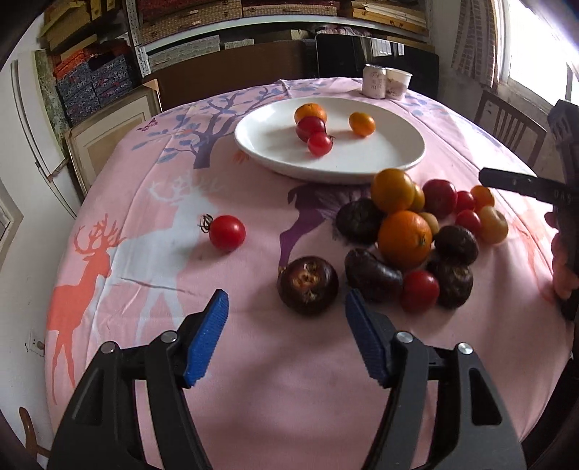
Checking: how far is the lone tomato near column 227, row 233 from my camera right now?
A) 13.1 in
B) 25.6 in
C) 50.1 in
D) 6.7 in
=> D) 6.7 in
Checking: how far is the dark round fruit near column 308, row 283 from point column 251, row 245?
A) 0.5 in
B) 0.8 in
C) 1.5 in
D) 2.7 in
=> D) 2.7 in
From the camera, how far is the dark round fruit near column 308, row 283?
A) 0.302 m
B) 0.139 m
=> B) 0.139 m
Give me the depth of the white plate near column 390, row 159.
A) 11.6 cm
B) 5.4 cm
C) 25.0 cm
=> C) 25.0 cm
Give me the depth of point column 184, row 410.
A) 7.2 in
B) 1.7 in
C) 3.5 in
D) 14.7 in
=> B) 1.7 in
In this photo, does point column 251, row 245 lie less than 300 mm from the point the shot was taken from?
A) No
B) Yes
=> B) Yes
